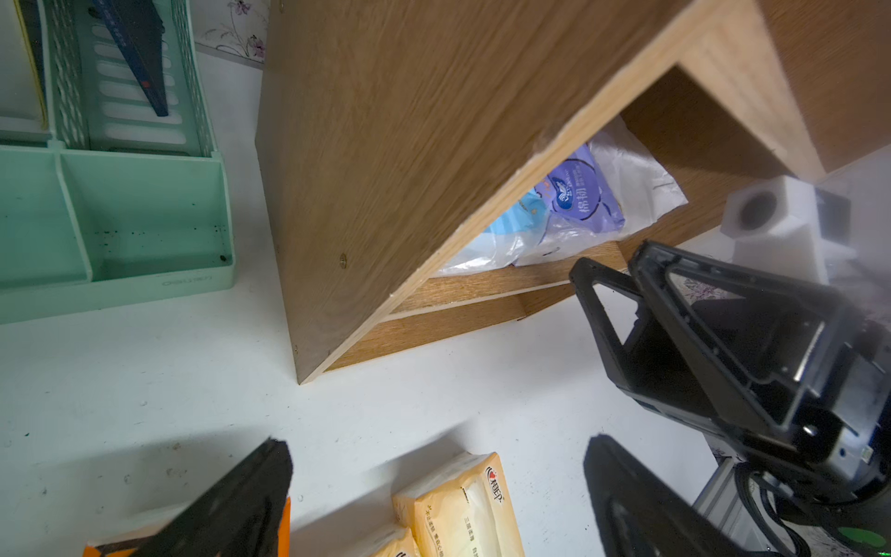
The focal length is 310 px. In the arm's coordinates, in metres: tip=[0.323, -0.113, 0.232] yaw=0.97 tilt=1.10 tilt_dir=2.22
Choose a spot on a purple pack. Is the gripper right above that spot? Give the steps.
Purple pack: at (573, 190)
Where the gripper would land: (299, 465)
Offset right in the picture ≈ 0.116 m
Offset up in the picture ≈ 0.163 m
Picture right, in the arm's axes = (cos(yaw), sin(yaw)) = (cos(0.97), sin(0.97)) = (0.565, 0.825)
Picture up, in the arm's axes = (-sin(yaw), cos(yaw)) = (-0.825, 0.565)
Move = offset right * picture right + offset up * picture up = 0.116 * (0.565, 0.825) + 0.163 * (-0.825, 0.565) = (-0.069, 0.188) m
Target = tip + move = (0.323, -0.113) + (-0.069, 0.188) = (0.254, 0.075) m
Length of the move = sqrt((-0.069)^2 + 0.188^2) = 0.200 m
Lined up (within 0.02 m)? 0.200 >= 0.02, so no
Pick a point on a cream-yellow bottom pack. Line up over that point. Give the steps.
Cream-yellow bottom pack: at (456, 509)
Where the gripper would land: (299, 465)
Offset right in the picture ≈ 0.121 m
Offset up in the picture ≈ -0.030 m
Picture right, in the arm's axes = (cos(yaw), sin(yaw)) = (cos(0.97), sin(0.97)) = (0.565, 0.825)
Picture up, in the arm's axes = (-sin(yaw), cos(yaw)) = (-0.825, 0.565)
Move = offset right * picture right + offset up * picture up = 0.121 * (0.565, 0.825) + (-0.030) * (-0.825, 0.565) = (0.093, 0.083) m
Target = tip + move = (0.323, -0.113) + (0.093, 0.083) = (0.416, -0.030) m
Length of the move = sqrt(0.093^2 + 0.083^2) = 0.125 m
Lined up to begin with (within 0.02 m)? 0.125 >= 0.02, so no
